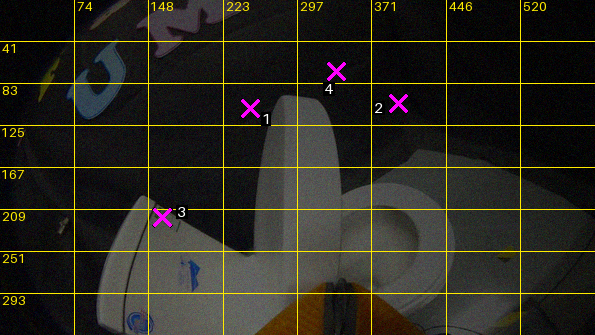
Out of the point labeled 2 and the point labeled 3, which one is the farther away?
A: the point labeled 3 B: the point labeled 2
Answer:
B
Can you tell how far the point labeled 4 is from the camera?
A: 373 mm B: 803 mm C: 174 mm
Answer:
B
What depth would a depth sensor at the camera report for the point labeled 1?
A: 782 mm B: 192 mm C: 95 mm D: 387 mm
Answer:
A
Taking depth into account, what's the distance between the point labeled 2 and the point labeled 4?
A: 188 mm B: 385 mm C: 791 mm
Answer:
B
